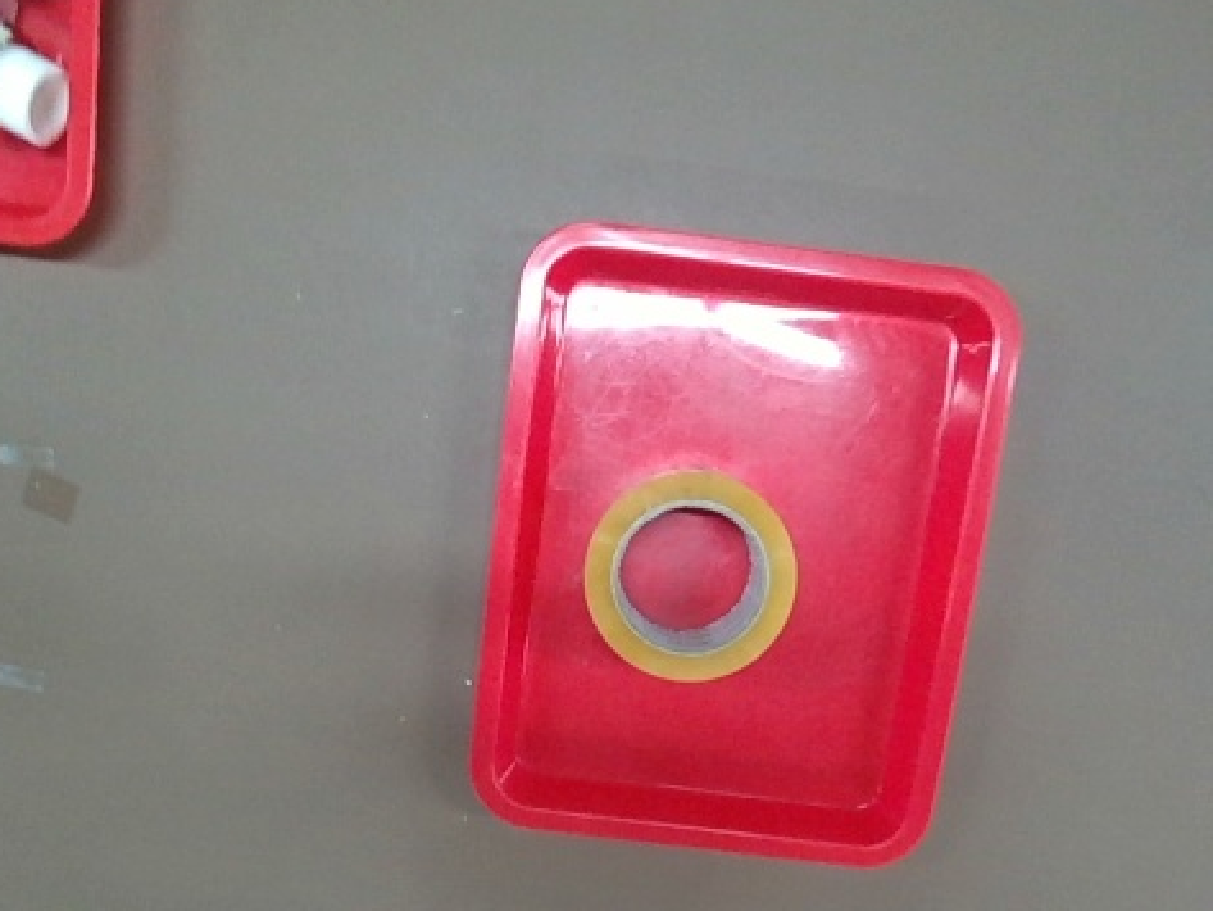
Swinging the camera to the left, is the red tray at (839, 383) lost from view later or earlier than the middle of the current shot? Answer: earlier
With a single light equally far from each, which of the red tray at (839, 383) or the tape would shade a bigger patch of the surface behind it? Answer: the red tray
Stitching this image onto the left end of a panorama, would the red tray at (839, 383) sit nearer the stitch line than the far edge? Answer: yes
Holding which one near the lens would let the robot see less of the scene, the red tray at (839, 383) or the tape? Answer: the red tray
